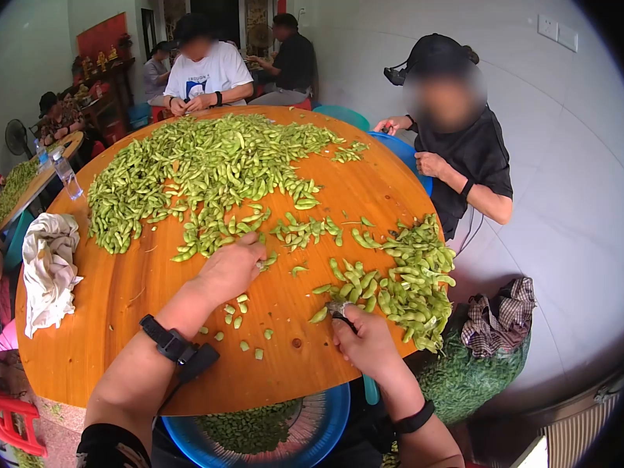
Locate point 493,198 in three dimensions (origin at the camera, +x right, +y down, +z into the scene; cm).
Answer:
(55.0, -10.4, 56.3)

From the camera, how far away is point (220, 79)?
934 mm

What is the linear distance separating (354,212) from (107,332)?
558 mm

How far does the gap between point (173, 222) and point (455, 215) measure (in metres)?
0.932

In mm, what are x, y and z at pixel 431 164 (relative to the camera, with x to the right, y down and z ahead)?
(387, -218, 677)

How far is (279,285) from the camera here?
393 millimetres

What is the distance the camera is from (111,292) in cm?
33.2

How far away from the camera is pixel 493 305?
0.685m

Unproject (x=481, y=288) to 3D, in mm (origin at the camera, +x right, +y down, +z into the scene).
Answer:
(796, 253, 896)

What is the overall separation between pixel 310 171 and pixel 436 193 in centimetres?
50.8

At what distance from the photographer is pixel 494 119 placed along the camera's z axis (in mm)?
515

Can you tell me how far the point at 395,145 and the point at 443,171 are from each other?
0.261 meters

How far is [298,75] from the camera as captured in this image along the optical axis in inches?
69.12

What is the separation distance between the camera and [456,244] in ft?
3.098

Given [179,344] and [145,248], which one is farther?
[145,248]

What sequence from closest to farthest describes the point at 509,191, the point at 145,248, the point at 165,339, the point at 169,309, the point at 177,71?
the point at 165,339, the point at 169,309, the point at 145,248, the point at 509,191, the point at 177,71

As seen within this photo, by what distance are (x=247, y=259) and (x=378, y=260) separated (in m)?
0.245

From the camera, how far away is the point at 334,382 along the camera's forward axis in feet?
0.976

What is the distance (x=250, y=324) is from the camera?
344 millimetres

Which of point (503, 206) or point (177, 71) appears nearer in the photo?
point (503, 206)

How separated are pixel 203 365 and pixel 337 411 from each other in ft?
1.018

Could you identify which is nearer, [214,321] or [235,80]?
[214,321]

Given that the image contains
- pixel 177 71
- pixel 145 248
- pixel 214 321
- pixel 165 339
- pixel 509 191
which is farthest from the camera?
pixel 177 71
